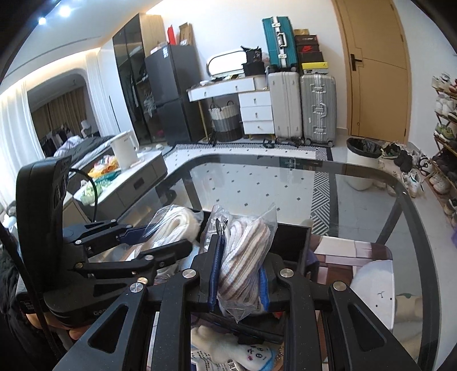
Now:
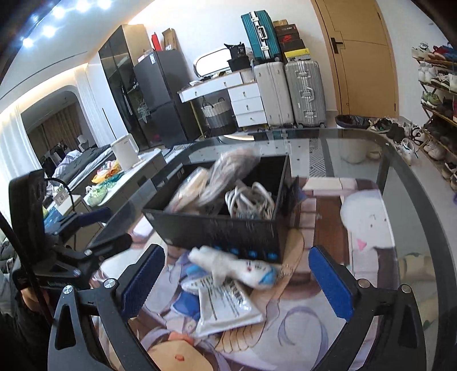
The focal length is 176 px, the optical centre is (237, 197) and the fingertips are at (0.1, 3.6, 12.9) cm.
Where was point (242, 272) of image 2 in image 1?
[242, 359]
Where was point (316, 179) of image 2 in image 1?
[328, 238]
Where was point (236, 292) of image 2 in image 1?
[233, 367]
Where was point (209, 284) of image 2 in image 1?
[206, 356]
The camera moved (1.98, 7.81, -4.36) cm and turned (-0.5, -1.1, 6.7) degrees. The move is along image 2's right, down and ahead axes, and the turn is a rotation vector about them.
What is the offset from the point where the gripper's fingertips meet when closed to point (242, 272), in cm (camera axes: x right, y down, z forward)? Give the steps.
Match in image 1: (242, 359)
Lens distortion: too large to triangulate
Depth by eye ~ 15.6 cm
Right of the camera ~ 0.5 cm
Down from the camera ~ 7.1 cm
Offset = (right, down, depth) - fingertips = (0.5, 7.1, 15.6) - (0.1, 3.6, 12.9) = (0.4, 3.5, 2.7) cm
Between the fingers? no
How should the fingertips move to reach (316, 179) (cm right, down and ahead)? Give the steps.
Match in image 1: (328, 238)
Lens distortion: too large to triangulate
Depth by eye ~ 28.4 cm
Right of the camera ~ 13.7 cm
Down from the camera ~ -3.3 cm
Offset = (right, down, depth) - fingertips = (13.7, -3.3, 28.4) - (0.1, 3.6, 12.9) = (13.6, -6.9, 15.5) cm
Between the fingers? no
